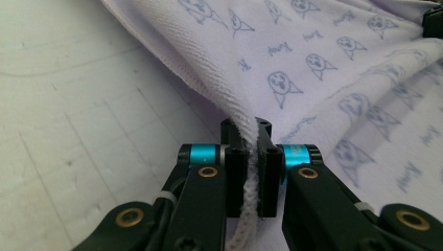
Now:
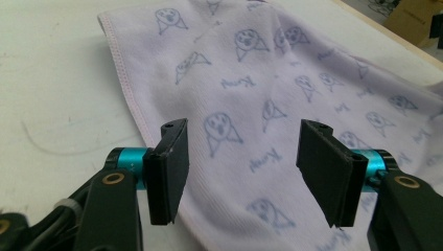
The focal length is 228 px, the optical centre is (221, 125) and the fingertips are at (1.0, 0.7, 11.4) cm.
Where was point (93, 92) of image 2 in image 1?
[49, 20]
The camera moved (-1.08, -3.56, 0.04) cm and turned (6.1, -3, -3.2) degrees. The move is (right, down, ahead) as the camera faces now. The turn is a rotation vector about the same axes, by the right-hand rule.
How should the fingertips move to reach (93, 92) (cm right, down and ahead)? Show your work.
Same point in image 1: (49, 20)
Lens distortion: small
Corrected for the turn = (49, 20) rotated by (-6.1, 3, 3.2) degrees = (79, 43)
Parallax in y = 43 − 92 = -49 px
Pixels from centre = 43 − 125 = -82 px
Depth = (focal length × move down − pixels from centre × move ahead) / parallax = (228 × (-3.56) − (-82) × 0.04) / (-49) = (-811.68 − (-3.28)) / (-49) = -808.4 / (-49) = 16.5 cm
Right of the camera = (x − centre x) × depth / focal length = (93 − 221) × 16.5 / 228 = -9.3 cm
Down from the camera = (y − centre y) × depth / focal length = (92 − 125) × 16.5 / 228 = -2.4 cm
Offset = (right, down, depth) − fingertips = (-9.3, -2.4, 16.5) − (1.0, 0.7, 11.4) = (-10.3, -3.1, 5.1) cm
Would closing now pinch that exact spot? no
